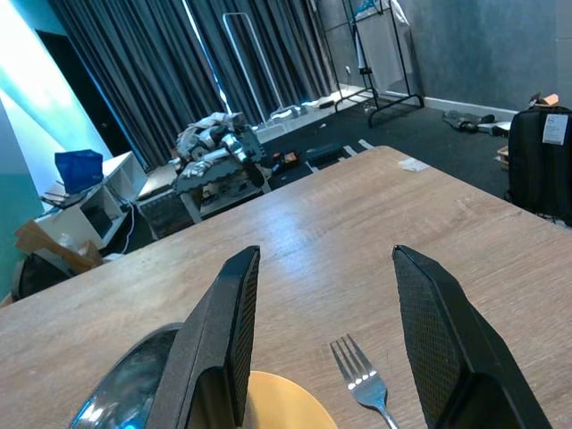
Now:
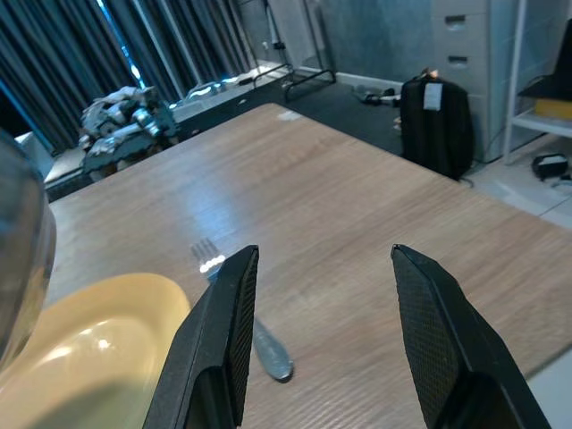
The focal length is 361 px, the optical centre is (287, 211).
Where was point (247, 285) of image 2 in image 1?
on the gripper
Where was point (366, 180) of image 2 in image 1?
[556, 274]
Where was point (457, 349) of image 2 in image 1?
on the gripper
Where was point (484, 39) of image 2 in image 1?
out of view
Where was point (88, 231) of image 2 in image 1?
[198, 287]
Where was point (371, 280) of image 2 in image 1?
out of view
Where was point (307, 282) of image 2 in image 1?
out of view
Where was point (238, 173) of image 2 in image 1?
[363, 236]
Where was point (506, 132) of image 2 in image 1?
out of view
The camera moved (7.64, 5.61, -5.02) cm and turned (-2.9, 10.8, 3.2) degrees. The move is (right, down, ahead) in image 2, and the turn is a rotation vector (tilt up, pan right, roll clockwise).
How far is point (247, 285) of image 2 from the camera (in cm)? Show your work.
Same point in image 1: it moves with the camera, so can't triangulate
Estimated depth ≈ 8.7 cm
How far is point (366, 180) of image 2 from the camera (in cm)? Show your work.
Same point in image 1: (556, 274)
Lens distortion: small
Without the rotation = (556, 274) rotated by (2.9, -10.8, -3.2) degrees = (463, 238)
Shift in x = 463 - 366 = 97 px
Pixels from centre = 463 - 287 = 176 px
Depth = (focal length · move right - pixels from centre · move ahead) / shift = (361 · 7.64 - 176 · (-5.02)) / 97 = (2758.04 - (-883.52)) / 97 = 3641.56 / 97 = 37.5 cm
